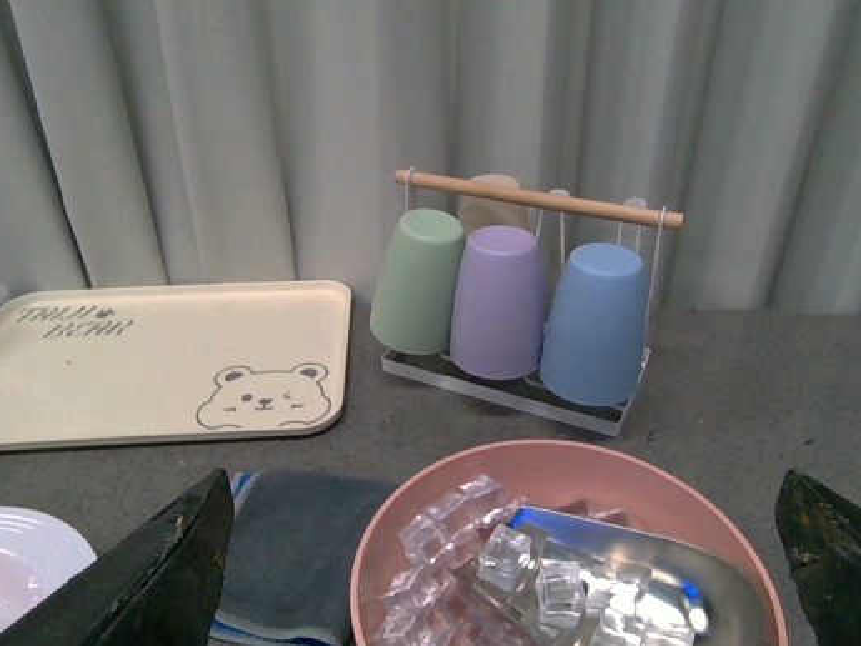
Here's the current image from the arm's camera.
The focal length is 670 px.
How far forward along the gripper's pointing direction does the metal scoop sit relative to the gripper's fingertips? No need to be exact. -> 12 cm
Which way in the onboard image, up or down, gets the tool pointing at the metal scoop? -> Down
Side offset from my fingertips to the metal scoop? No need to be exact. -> 12 cm right
